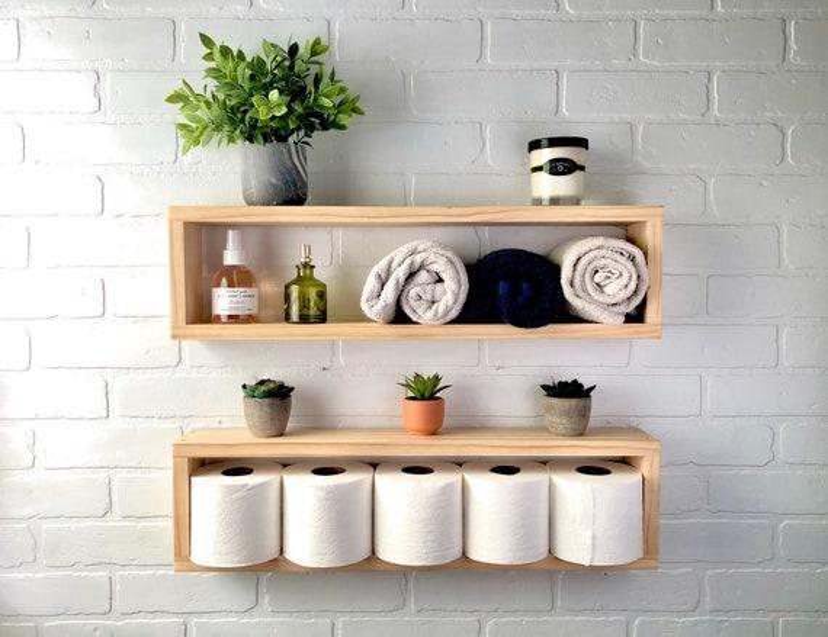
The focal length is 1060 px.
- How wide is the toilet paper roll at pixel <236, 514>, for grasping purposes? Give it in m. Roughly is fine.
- 0.1 m
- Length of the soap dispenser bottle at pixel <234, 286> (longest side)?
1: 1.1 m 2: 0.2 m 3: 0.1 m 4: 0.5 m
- 3: 0.1 m
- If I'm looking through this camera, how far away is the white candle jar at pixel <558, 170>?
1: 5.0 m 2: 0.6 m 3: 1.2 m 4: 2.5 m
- 3: 1.2 m
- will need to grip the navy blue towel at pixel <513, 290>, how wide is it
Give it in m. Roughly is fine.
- 0.1 m
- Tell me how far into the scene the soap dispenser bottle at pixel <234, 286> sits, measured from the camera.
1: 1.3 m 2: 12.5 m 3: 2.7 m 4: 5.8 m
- 1: 1.3 m
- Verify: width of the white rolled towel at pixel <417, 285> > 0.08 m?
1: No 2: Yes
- 2: Yes
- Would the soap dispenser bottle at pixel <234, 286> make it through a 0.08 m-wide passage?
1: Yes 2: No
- 1: Yes
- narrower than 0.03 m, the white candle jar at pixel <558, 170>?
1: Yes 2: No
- 2: No
